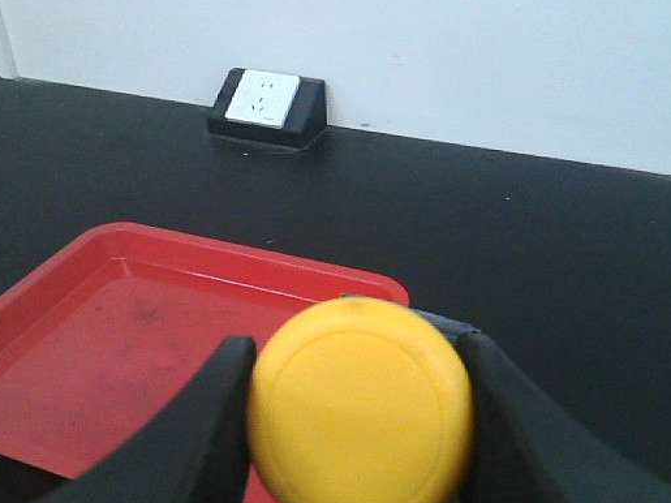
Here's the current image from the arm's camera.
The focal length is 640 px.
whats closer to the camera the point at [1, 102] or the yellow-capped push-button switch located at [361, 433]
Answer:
The yellow-capped push-button switch located at [361, 433]
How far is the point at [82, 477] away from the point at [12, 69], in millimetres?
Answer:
1191mm
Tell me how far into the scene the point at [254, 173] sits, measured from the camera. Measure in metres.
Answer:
0.809m
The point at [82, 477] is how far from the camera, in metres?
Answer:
0.076m
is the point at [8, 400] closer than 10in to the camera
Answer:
No
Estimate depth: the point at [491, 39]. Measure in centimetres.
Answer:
78.2cm
